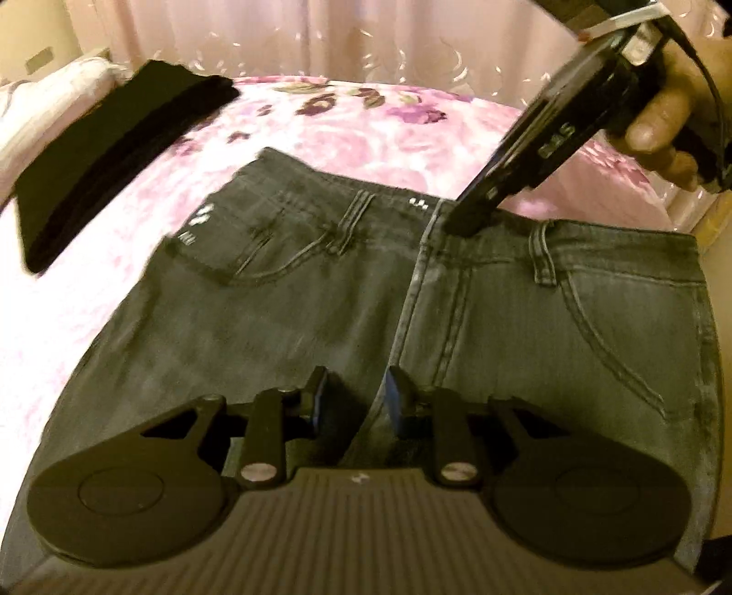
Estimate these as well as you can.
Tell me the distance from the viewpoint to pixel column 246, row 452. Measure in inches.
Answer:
About 2.7 inches.
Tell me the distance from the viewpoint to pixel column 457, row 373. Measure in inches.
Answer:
About 6.5 inches.
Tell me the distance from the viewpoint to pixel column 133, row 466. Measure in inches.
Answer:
About 2.1 inches.
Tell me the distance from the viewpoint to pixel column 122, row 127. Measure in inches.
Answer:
About 12.8 inches.
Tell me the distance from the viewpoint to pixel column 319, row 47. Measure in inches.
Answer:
About 30.6 inches.
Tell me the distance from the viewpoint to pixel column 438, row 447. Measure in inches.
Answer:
About 2.8 inches.
